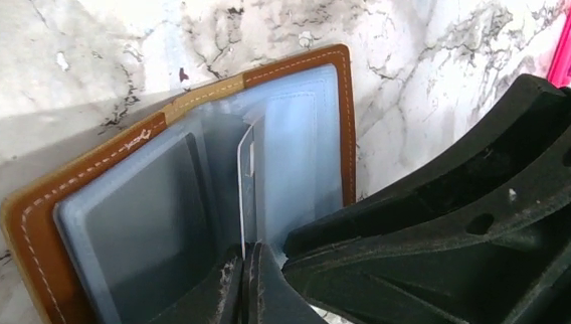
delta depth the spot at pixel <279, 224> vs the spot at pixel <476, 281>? 3.0 centimeters.
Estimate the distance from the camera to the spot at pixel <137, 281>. 13.3 centimeters.
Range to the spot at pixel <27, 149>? 11.7 centimeters.
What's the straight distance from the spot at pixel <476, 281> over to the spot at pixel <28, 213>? 14.7 centimeters.
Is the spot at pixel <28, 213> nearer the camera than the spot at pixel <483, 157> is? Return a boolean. True
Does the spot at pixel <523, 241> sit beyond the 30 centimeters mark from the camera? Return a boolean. False
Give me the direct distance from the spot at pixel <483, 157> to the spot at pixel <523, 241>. 4.0 centimeters.
